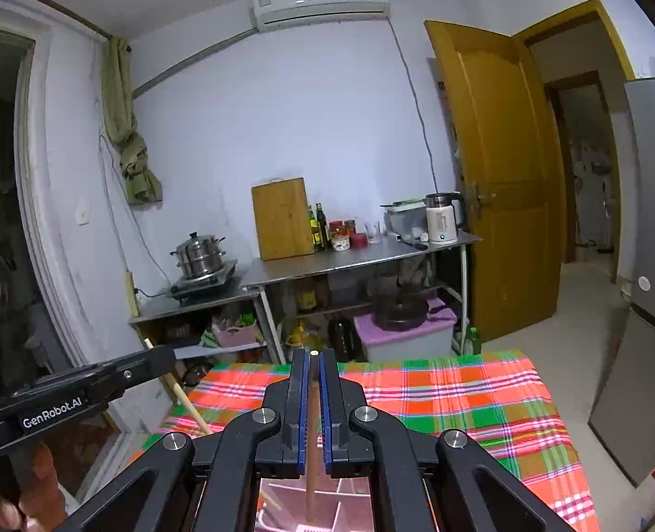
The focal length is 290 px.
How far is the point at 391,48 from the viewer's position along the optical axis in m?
1.43

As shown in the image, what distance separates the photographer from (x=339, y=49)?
1.42 m

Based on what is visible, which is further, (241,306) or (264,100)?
(264,100)

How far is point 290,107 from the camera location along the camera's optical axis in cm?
152.0

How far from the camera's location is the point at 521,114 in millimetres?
1261

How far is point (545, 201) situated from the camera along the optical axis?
141.3 cm

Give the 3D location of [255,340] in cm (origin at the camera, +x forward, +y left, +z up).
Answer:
(134.5, 35.1, -36.1)

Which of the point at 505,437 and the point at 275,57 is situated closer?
the point at 505,437

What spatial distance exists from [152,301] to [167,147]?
953 millimetres

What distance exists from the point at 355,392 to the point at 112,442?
1748 mm

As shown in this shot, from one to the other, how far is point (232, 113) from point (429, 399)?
5.670 feet

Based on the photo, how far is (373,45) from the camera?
142.0 centimetres

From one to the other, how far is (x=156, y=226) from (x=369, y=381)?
1.66 meters

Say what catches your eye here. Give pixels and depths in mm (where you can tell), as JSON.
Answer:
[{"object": "darker chopstick", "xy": [312, 481]}, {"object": "holder", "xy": [335, 509], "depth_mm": 212}]

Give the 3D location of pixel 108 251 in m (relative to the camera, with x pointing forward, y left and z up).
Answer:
(1.153, 1.104, 0.094)

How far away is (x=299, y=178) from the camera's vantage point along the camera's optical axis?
1.58 meters

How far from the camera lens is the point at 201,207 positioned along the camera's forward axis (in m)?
1.62

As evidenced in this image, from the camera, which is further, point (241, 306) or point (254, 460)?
point (241, 306)
